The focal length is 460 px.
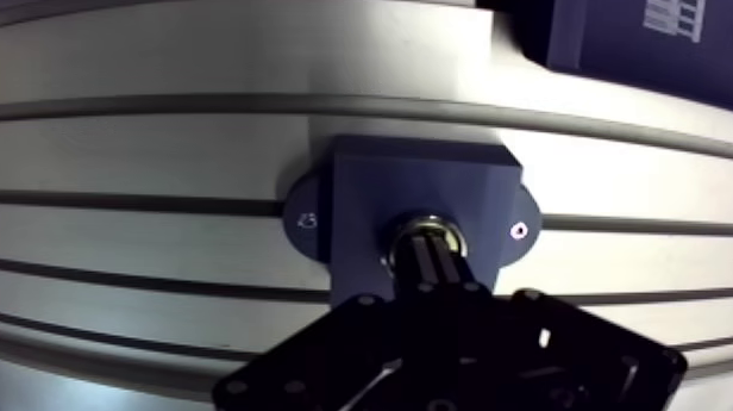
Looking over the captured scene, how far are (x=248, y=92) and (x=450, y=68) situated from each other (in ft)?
0.282

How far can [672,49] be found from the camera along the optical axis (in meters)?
0.165

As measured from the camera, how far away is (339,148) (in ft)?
0.581

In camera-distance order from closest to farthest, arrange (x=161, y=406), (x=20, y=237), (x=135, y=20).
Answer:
(x=135, y=20)
(x=20, y=237)
(x=161, y=406)

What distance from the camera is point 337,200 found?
179 millimetres

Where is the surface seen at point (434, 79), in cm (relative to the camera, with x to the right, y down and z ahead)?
(2.8, -5.1, 18.1)

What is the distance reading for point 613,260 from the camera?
0.226 metres

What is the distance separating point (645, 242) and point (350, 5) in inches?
7.78

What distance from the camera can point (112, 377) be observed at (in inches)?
10.00

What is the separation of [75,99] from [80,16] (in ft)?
0.141

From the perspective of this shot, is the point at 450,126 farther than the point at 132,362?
No

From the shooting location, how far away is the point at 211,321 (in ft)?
0.784

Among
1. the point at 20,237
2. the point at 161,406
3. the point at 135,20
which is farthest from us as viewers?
the point at 161,406

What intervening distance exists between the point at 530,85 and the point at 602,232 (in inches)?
3.64

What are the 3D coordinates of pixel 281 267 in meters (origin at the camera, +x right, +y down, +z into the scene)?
(-0.042, 0.031, 0.222)

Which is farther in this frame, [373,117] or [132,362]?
[132,362]

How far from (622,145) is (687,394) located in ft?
0.787

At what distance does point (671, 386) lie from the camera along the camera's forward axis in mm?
93

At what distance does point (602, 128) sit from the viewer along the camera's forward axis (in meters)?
0.196

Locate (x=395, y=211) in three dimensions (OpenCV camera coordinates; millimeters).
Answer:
(11, 2, 180)

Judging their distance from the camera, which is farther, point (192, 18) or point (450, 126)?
point (450, 126)

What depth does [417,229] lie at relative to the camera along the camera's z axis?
0.177 meters
